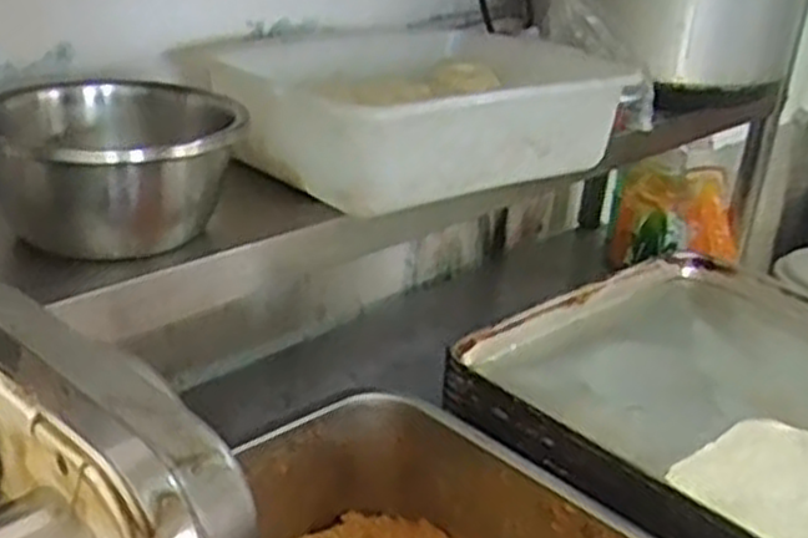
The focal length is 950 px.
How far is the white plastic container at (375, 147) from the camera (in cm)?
85.5
